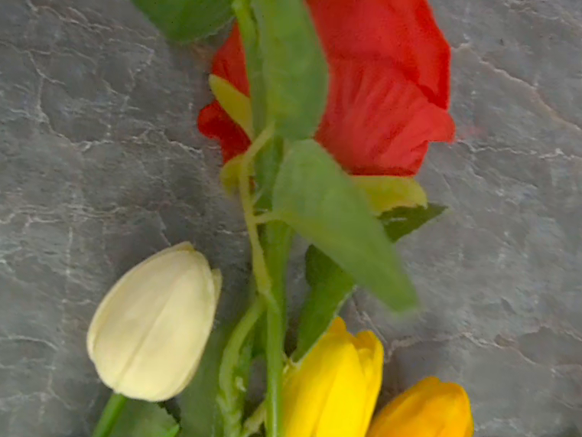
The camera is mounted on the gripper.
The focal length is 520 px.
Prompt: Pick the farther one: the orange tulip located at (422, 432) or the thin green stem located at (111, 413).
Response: The orange tulip

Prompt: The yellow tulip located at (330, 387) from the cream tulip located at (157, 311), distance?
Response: 2 inches

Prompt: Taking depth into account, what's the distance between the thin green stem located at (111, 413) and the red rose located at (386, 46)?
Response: 5 inches

